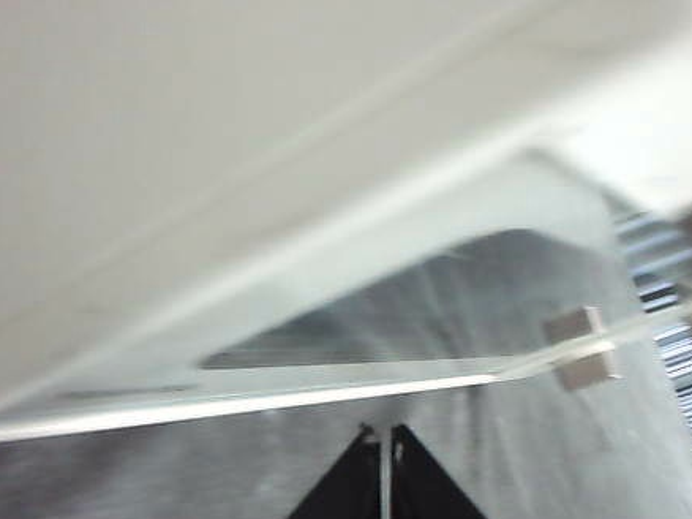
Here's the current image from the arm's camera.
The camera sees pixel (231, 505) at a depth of 0.265 m.
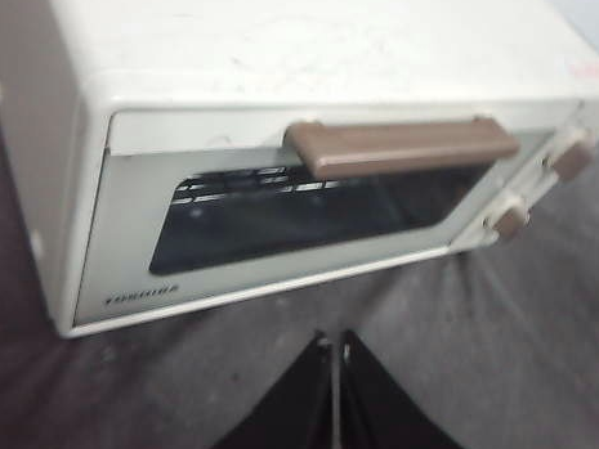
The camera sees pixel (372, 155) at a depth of 0.259 m.
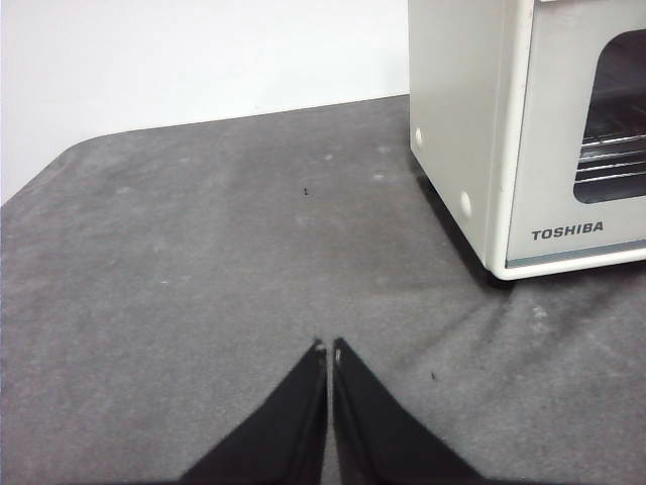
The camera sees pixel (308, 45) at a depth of 0.657 m.
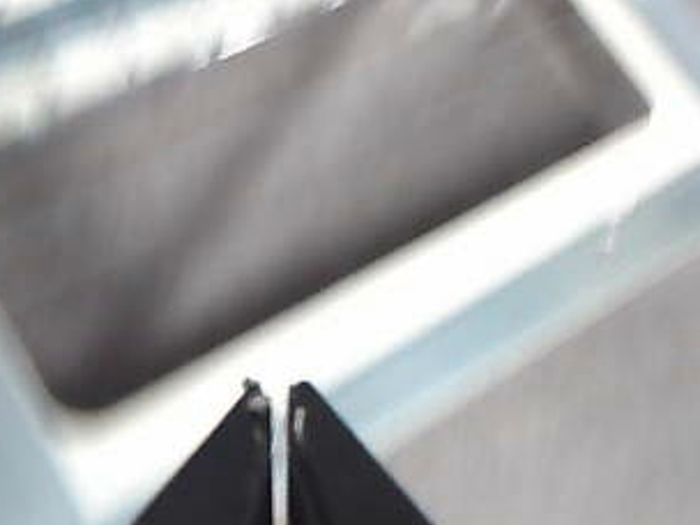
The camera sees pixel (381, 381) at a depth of 0.297 m.
